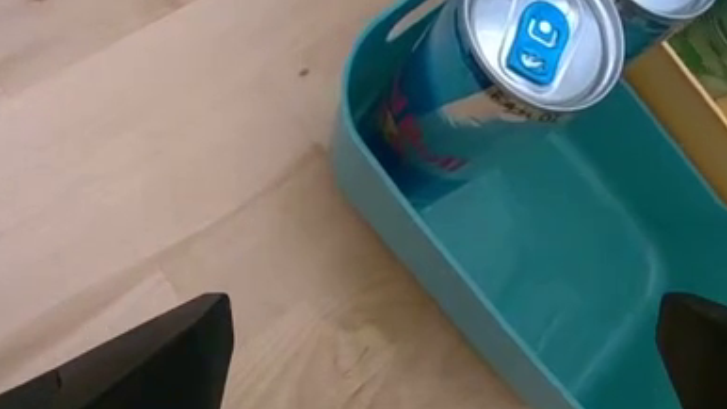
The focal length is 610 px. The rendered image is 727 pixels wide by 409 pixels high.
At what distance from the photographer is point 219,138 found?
0.283 meters

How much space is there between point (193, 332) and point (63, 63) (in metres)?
0.219

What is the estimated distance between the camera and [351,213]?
0.293 m

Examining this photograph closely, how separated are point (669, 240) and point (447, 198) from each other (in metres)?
0.128

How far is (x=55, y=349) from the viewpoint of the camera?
0.809ft

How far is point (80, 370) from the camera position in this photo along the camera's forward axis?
0.074m

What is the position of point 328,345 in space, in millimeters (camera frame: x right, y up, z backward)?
(-16, -64, -276)

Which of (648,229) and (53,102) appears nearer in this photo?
(53,102)

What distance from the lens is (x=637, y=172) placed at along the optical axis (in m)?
0.319

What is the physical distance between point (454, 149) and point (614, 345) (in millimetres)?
168

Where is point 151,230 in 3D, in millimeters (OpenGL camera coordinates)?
(-91, -11, -266)

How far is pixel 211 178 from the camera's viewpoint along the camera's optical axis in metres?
0.278

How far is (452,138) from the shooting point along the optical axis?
0.673ft

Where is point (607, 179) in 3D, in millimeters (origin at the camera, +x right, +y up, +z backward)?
(134, 13, -331)

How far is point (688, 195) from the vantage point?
0.307 m

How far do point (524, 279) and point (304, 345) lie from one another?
0.384ft

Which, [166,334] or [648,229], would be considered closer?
[166,334]

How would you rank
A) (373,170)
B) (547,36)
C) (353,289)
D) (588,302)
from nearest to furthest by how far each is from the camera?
(547,36), (373,170), (353,289), (588,302)

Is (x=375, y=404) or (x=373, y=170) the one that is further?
(x=375, y=404)

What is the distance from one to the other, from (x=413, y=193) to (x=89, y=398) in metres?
0.199

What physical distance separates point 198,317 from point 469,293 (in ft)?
0.450

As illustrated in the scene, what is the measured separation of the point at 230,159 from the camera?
28.3 cm

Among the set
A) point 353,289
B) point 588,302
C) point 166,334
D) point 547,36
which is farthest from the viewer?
point 588,302
